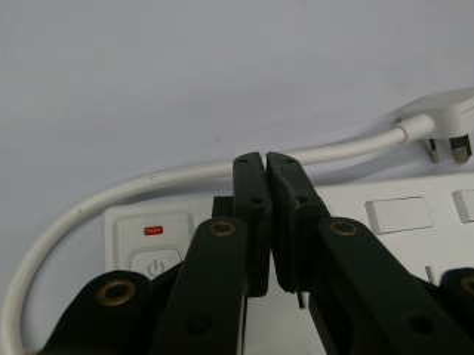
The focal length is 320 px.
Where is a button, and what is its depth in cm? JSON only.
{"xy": [399, 215], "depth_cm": 13.6}
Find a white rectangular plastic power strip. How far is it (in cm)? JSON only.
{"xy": [471, 219], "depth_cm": 13.9}
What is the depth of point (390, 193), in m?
0.139
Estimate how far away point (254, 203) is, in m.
0.084
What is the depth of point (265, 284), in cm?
8.3
